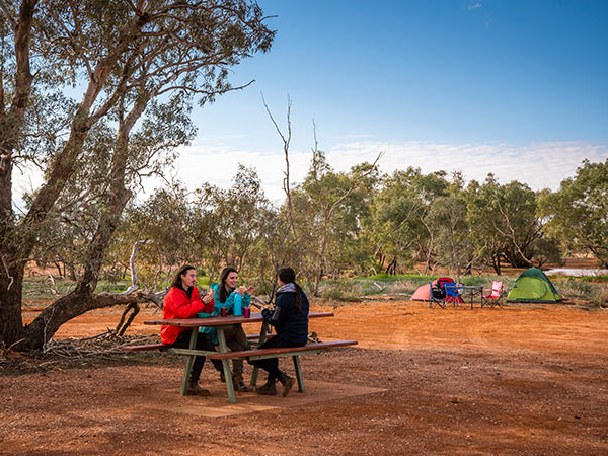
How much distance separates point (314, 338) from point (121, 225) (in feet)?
11.9

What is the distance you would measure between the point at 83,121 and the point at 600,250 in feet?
132

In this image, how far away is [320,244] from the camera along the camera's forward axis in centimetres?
2239

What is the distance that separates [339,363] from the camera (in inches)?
361

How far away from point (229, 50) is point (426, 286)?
14.8 m

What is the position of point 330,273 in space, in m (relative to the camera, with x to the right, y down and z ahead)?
(1.24, 2.10, 29.74)

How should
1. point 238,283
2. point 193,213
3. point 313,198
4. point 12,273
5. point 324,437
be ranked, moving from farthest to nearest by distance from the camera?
point 313,198 > point 238,283 > point 193,213 > point 12,273 > point 324,437

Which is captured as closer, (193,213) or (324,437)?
(324,437)

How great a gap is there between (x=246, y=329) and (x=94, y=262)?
612cm

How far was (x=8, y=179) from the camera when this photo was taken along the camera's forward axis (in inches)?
358

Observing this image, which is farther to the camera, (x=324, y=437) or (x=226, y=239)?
(x=226, y=239)

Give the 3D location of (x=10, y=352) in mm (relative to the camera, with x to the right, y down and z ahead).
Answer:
(-4085, 1730, 8758)

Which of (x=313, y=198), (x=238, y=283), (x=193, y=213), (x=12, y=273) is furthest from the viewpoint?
(x=313, y=198)

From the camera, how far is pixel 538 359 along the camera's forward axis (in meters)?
9.69

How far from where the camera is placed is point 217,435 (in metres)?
4.94

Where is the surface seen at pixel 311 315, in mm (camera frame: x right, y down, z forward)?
(89, 1046, 7625)

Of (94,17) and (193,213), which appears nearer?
(94,17)

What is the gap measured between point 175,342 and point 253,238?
324 inches

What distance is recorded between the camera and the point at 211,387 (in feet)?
23.8

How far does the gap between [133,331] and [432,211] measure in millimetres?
32175

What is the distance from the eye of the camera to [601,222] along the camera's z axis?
3907 cm

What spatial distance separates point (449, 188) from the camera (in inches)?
2117

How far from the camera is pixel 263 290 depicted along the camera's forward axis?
1923 cm
